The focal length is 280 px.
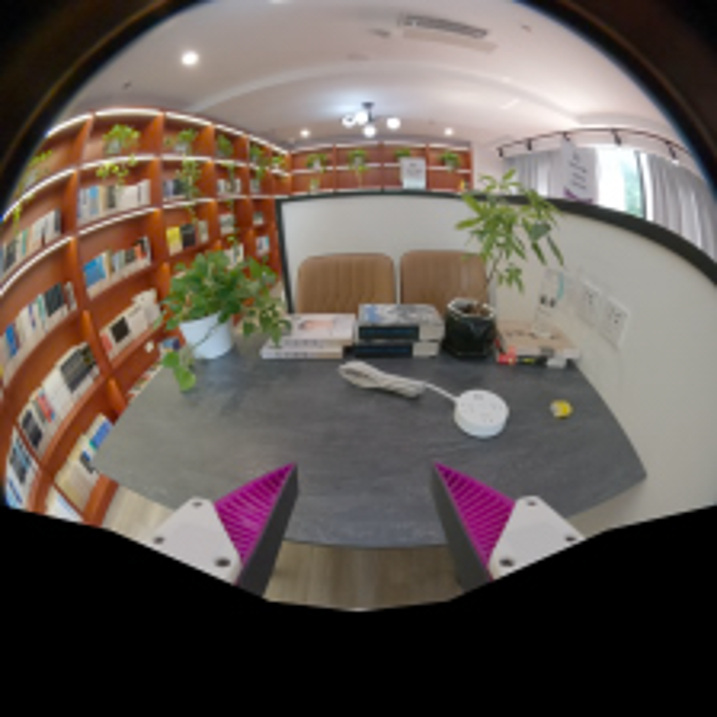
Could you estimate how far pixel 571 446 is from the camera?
385 millimetres

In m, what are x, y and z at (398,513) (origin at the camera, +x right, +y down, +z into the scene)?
(0.054, 0.212, 0.337)

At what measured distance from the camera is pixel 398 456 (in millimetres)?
427

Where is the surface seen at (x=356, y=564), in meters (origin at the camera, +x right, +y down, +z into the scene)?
(-0.009, 0.808, 0.868)

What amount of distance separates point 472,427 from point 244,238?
3450mm

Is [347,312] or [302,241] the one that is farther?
[302,241]

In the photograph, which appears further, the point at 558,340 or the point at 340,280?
the point at 340,280

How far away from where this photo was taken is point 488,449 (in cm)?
41.8

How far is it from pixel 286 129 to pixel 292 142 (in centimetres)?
99.5

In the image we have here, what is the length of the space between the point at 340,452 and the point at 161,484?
334mm

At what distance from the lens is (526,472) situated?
36.3 cm

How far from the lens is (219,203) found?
2378mm

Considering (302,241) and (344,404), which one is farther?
(302,241)

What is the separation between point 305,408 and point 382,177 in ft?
15.512

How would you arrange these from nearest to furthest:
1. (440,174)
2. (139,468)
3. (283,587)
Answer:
(139,468) → (283,587) → (440,174)

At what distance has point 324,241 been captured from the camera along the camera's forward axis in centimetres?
159.0

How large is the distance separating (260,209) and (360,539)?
4.206 metres

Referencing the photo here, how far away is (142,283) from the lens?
5.169ft

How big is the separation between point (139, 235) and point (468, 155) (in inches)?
190.87

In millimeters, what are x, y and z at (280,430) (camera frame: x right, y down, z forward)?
(-144, 132, 484)

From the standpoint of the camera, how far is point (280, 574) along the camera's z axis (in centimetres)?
81.9

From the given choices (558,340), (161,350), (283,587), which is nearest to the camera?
(558,340)

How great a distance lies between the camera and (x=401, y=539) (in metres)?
0.303
